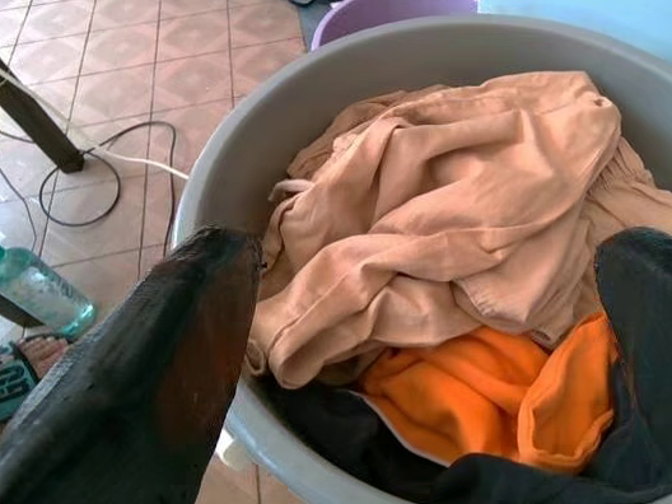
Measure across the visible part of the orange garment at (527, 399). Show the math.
Real span ≈ 11.4 cm
Endpoints: (384, 417), (609, 390)
Span in pixels = √((609 - 384)² + (417 - 390)²) = 227 px
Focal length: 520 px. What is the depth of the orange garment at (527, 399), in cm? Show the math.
Distance from the camera = focal length × real span / span in pixels = 520 × 11.4 / 227 = 26.1 cm
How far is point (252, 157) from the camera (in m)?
0.326
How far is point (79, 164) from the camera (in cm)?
106.5
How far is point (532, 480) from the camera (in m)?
0.211
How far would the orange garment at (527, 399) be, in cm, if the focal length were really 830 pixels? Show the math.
Distance from the camera = focal length × real span / span in pixels = 830 × 11.4 / 227 = 41.7 cm
